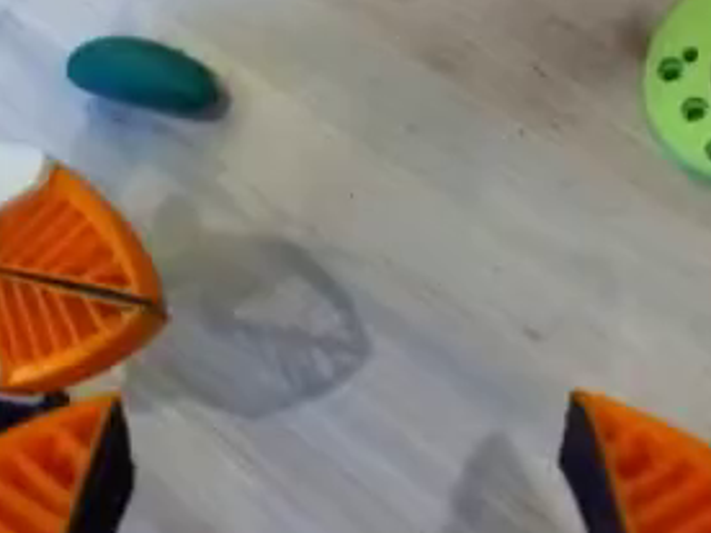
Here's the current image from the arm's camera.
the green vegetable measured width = 0.033 meters
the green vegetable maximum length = 0.084 meters
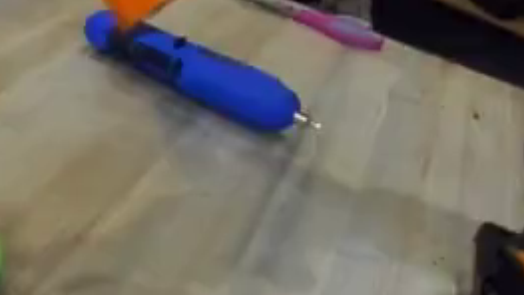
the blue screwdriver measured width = 0.045 meters
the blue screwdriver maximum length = 0.211 meters
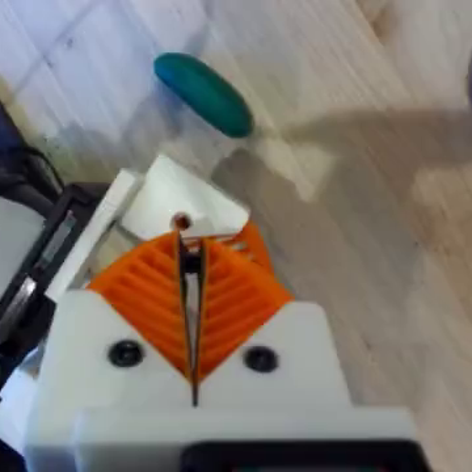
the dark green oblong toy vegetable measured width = 0.031 meters
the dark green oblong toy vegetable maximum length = 0.091 meters
